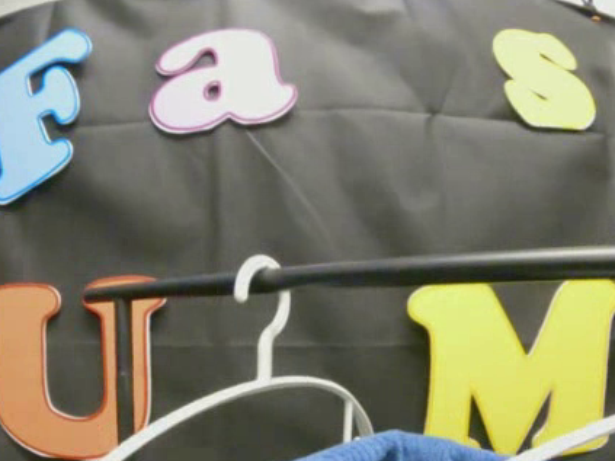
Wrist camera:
Looking at this photo, what's the depth of the black rail at pixel (447, 268), in centimeters? Roughly is fine. Number only. 23
camera to the surface at (287, 383) distance pls
(Unit: centimeters) Roughly is fine. Number only. 29
